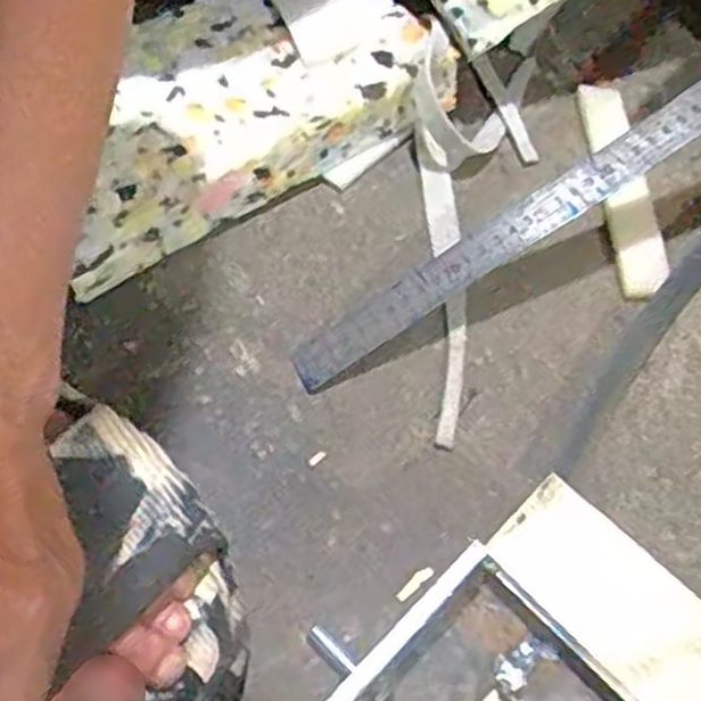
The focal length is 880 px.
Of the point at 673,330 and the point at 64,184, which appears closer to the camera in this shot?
the point at 64,184

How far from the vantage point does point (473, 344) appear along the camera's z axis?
512 millimetres

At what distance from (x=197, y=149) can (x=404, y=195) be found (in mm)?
137

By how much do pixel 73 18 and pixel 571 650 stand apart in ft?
0.950

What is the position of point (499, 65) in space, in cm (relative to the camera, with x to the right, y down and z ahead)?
(11.1, -21.3, 65.2)

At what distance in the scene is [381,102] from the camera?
548 millimetres

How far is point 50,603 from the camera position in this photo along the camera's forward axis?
308 millimetres

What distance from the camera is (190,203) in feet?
1.645

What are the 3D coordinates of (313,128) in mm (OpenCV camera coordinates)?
(-22, -133, 525)

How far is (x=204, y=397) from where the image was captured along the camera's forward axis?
48.0 centimetres

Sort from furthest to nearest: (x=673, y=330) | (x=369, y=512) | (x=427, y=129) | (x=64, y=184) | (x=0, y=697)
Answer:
1. (x=427, y=129)
2. (x=673, y=330)
3. (x=369, y=512)
4. (x=64, y=184)
5. (x=0, y=697)

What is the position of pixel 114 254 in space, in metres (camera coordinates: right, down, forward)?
(-0.133, -0.054, 0.497)

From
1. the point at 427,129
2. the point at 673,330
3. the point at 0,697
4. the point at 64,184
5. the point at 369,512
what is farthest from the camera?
the point at 427,129

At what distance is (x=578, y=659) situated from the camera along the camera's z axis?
1.063 feet

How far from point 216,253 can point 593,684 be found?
0.325 meters

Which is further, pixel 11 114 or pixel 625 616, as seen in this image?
pixel 625 616

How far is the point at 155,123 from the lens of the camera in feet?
1.716

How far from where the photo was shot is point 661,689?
1.117ft

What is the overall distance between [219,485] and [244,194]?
17.8cm

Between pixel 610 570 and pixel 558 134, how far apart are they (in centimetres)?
35.4

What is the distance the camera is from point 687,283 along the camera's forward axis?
527 millimetres

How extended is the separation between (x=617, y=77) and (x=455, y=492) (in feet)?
1.197

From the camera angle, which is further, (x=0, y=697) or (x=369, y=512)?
(x=369, y=512)
